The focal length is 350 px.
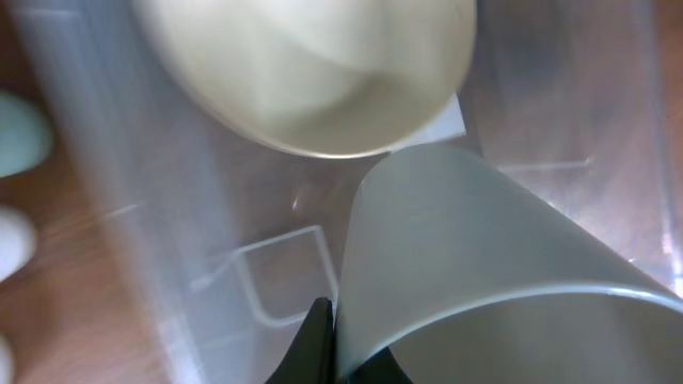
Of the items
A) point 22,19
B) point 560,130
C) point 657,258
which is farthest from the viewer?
point 657,258

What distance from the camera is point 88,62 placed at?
0.255 meters

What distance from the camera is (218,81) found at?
0.749ft

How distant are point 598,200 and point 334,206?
0.268 meters

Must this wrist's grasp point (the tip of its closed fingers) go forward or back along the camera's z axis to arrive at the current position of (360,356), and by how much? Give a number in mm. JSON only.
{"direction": "back", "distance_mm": 33}

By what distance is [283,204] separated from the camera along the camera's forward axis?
292 millimetres

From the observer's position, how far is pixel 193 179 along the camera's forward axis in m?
0.277

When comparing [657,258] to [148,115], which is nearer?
[148,115]

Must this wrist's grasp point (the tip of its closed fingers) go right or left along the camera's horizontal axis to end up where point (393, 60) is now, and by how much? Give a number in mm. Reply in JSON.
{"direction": "right", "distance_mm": 40}

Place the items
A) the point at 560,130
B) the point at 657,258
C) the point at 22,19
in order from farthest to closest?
the point at 657,258 > the point at 560,130 > the point at 22,19

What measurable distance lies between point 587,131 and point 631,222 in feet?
0.363

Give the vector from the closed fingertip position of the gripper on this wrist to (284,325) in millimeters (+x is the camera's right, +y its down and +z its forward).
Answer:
(-50, 83, 208)

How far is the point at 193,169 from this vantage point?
0.907ft

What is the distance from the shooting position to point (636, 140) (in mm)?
346

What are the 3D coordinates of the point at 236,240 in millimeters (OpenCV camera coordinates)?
(-88, 39, 288)

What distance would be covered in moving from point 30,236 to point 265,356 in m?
0.207

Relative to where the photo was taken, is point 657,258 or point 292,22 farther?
point 657,258

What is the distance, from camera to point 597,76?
0.330 m

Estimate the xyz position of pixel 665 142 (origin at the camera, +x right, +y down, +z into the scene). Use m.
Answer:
(0.332, -0.052, 0.352)

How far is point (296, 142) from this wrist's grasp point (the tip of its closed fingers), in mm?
143

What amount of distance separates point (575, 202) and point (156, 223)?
387mm

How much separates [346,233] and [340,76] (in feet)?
0.427

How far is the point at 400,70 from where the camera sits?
26.4 centimetres

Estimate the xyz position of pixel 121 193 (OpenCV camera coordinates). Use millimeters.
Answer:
(-173, 0, 269)

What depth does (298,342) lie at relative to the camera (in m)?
0.068

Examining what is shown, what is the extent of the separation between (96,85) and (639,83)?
0.487 meters

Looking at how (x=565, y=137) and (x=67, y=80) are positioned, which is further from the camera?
(x=565, y=137)
